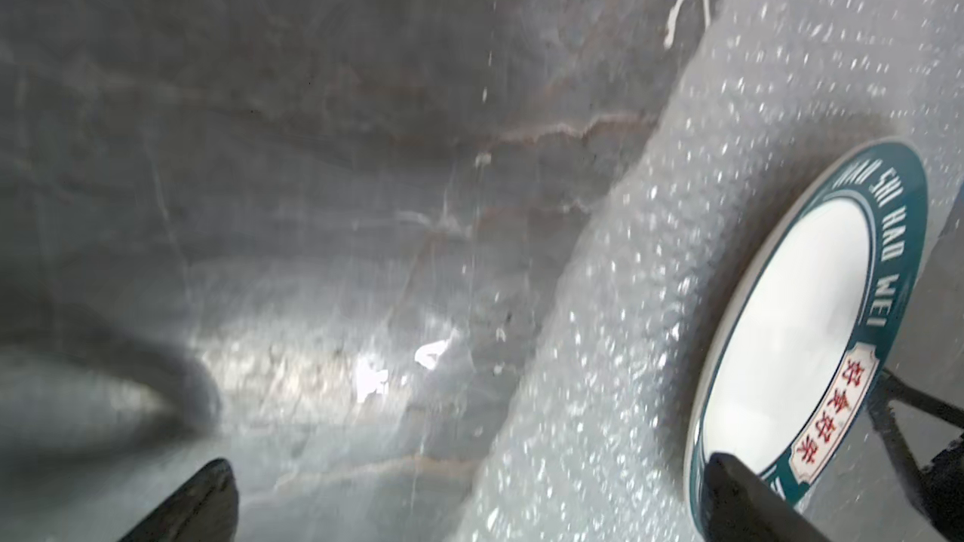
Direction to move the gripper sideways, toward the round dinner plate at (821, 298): right.
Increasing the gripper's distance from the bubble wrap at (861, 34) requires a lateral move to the left.
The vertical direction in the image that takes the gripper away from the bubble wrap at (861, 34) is down.
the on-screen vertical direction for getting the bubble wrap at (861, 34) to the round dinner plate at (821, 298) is down
